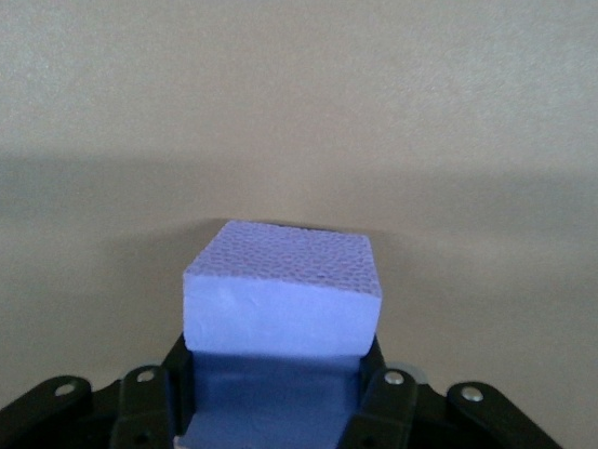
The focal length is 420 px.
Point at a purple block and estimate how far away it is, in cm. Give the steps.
Position in the image: (276, 291)
Edges: (184, 286), (380, 292)
Span in pixels = √((380 - 184)² + (292 - 286)²) = 196 px
True span ≈ 6.0 cm
Depth = focal length · true span / span in pixels = 420 · 6.0 / 196 = 12.9 cm
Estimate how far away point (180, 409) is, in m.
0.121
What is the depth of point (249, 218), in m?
0.195
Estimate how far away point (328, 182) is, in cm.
19.5
